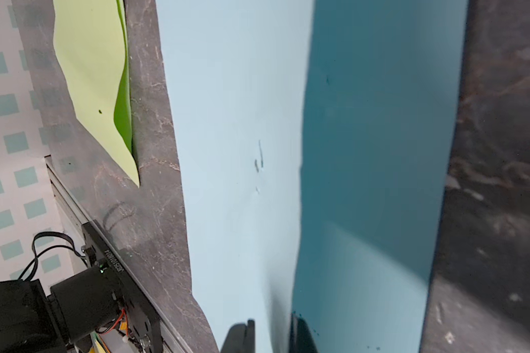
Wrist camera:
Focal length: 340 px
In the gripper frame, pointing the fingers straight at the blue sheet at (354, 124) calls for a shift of 2.8cm right and 4.8cm up.
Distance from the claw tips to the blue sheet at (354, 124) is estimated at 6.8cm.
